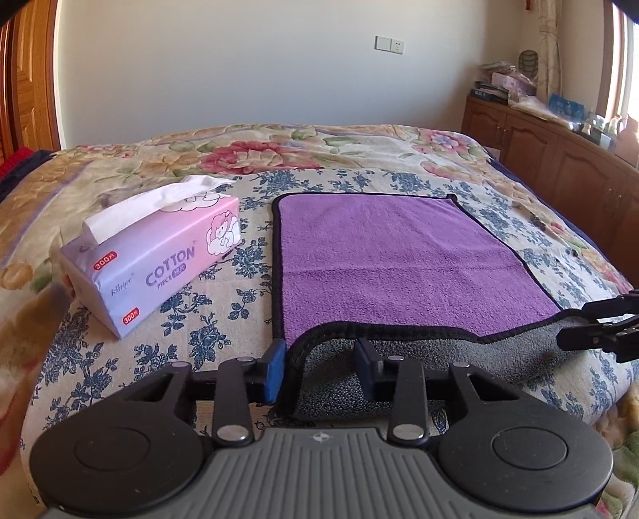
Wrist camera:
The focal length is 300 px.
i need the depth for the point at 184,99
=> Somewhere near 1.239 meters.
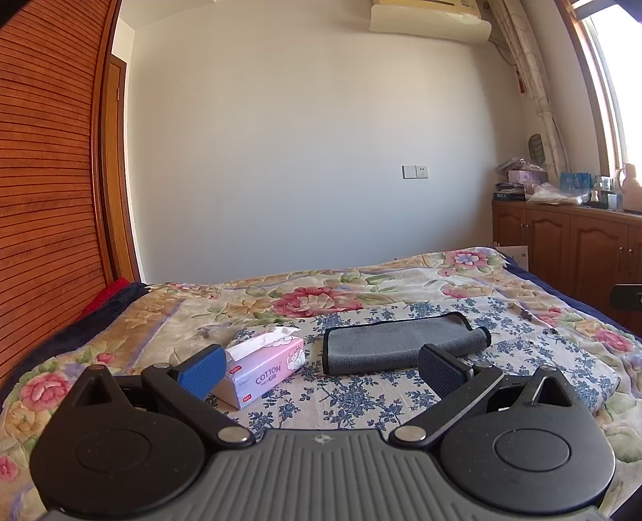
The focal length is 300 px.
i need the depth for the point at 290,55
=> Somewhere near 1.529 meters.
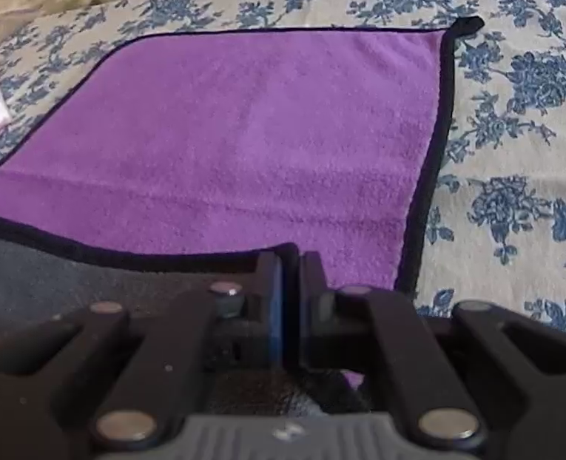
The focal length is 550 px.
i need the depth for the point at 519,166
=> Somewhere near 0.264 meters.
